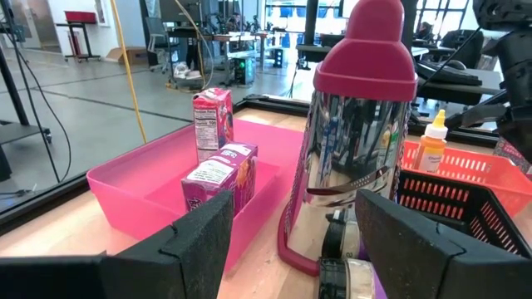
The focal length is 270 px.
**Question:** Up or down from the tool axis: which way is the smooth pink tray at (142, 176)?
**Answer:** The gripper should go down.

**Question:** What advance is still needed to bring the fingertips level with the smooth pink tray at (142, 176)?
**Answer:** Approx. 23.3 centimeters.

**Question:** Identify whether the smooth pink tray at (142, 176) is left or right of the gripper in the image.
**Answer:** Confirmed: left.

